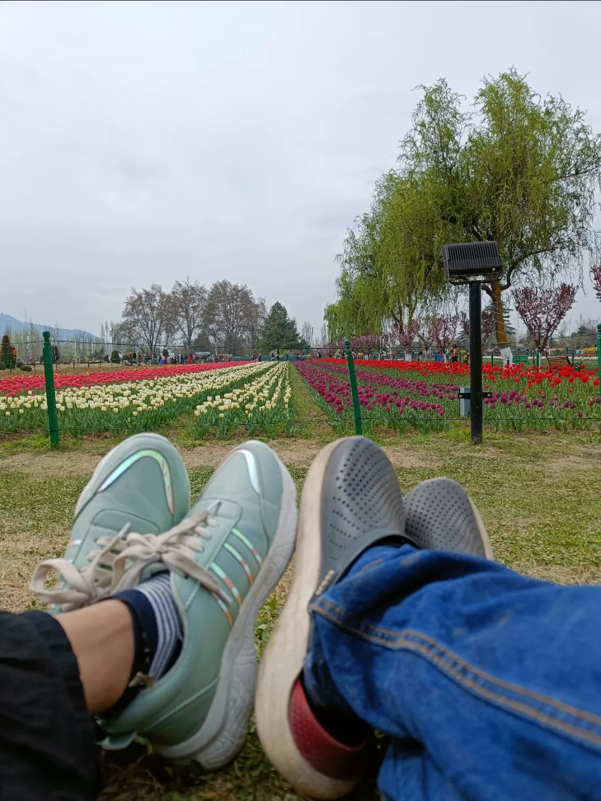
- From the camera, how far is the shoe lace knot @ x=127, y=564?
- About 48.6 cm.
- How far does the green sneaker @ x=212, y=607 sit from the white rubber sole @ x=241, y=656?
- About 4.8 cm.
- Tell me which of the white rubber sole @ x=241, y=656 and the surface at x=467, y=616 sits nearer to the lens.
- The surface at x=467, y=616.
